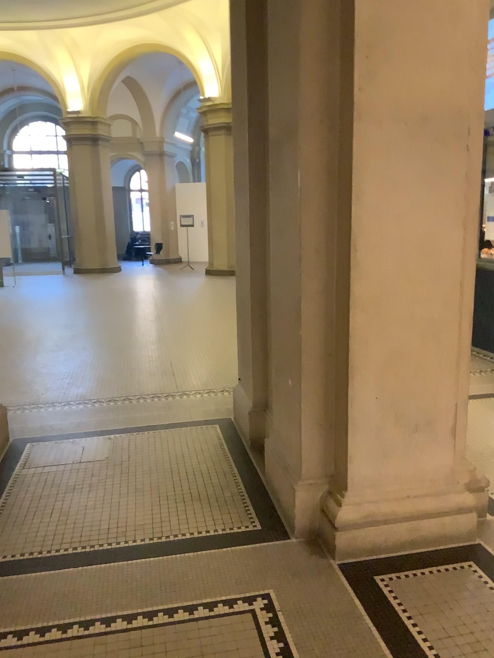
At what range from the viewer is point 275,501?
3.01m

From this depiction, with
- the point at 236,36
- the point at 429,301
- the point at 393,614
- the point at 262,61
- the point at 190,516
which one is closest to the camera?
the point at 393,614

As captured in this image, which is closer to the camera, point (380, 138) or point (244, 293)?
point (380, 138)

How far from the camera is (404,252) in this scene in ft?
7.85

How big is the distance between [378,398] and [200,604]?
1.15 m

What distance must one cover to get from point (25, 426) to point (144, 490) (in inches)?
58.0

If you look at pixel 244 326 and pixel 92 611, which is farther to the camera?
pixel 244 326

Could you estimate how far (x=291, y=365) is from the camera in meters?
2.81

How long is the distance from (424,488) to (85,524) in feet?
5.59

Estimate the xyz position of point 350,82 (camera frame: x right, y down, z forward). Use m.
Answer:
(0.45, -1.03, 2.36)

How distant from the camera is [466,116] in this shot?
2.33 m

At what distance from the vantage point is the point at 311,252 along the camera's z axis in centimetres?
256

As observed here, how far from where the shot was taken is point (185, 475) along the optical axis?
335 cm

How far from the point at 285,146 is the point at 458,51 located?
0.83 m

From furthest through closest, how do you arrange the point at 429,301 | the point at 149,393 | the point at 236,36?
the point at 149,393
the point at 236,36
the point at 429,301

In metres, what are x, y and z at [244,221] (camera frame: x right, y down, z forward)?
(-0.01, -0.66, 3.57)

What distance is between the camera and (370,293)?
2.39m

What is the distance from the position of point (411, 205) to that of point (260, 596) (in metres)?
1.76

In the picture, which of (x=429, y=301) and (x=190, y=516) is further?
(x=190, y=516)

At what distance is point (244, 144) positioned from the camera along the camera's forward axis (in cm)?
347

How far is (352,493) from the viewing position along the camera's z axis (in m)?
2.51

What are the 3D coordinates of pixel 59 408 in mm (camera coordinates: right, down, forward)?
(-1539, 717, 4504)

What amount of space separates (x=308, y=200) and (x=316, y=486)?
4.51ft
